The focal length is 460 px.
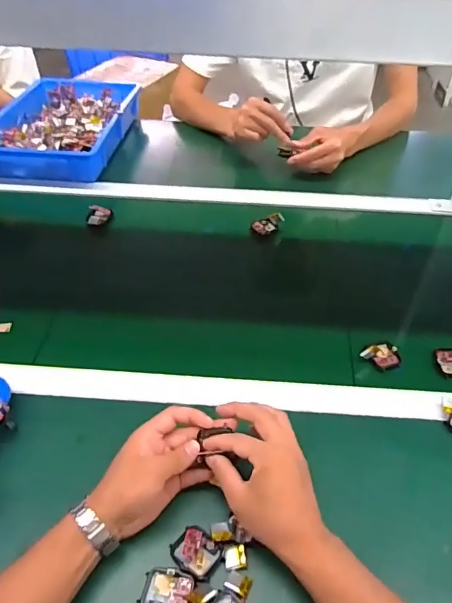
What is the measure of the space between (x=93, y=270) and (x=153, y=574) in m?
0.519

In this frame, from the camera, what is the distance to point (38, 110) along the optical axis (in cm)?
103.2

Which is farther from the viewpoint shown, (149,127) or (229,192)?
(149,127)

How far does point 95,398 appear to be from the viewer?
0.549m

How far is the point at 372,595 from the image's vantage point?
33.5 cm

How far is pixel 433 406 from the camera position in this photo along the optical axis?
1.693 feet

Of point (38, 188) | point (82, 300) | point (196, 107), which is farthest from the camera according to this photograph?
point (196, 107)

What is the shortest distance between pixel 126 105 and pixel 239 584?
92.4cm

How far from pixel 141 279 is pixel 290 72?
1.864 ft

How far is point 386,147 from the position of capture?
1032 mm

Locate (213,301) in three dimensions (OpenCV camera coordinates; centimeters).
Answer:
(-2.2, 0.1, 86.3)

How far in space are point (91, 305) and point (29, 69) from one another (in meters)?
0.697

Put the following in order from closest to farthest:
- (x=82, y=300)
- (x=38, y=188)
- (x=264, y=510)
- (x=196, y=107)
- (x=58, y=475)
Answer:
(x=264, y=510)
(x=58, y=475)
(x=82, y=300)
(x=38, y=188)
(x=196, y=107)

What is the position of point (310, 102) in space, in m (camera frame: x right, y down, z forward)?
(0.189, -0.441, 1.046)

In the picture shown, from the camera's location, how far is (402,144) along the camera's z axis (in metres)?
1.030

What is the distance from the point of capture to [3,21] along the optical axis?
0.313 metres

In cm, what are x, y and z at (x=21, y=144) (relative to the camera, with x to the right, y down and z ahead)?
(-38.2, -29.2, 91.0)

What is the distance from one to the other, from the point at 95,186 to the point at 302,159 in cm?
38.4

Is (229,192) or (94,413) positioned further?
(229,192)

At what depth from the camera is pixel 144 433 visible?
433 millimetres

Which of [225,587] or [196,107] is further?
[196,107]

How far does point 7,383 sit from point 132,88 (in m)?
0.784

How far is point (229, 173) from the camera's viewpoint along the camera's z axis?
964 millimetres
